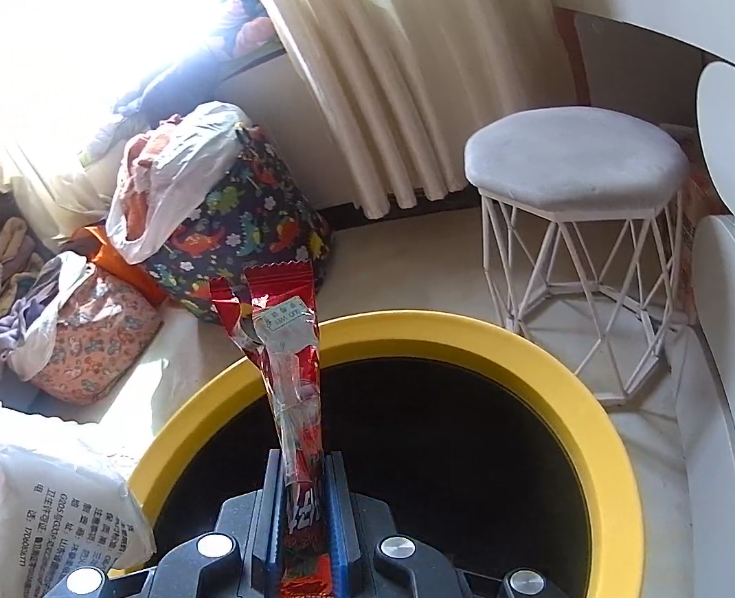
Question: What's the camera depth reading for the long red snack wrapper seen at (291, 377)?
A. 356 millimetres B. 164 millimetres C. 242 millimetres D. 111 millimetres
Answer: D

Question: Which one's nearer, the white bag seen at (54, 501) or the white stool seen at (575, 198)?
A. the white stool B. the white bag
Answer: B

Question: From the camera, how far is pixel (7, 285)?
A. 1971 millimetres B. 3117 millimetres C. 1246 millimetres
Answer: C

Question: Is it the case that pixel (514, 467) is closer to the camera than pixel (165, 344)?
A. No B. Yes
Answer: B

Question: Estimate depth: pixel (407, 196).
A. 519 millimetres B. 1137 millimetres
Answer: B

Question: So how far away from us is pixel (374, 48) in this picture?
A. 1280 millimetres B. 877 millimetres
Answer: B

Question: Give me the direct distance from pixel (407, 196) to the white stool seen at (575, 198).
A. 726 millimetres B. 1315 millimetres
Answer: A

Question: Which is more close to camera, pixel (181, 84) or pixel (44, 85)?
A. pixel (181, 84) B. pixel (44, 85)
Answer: A

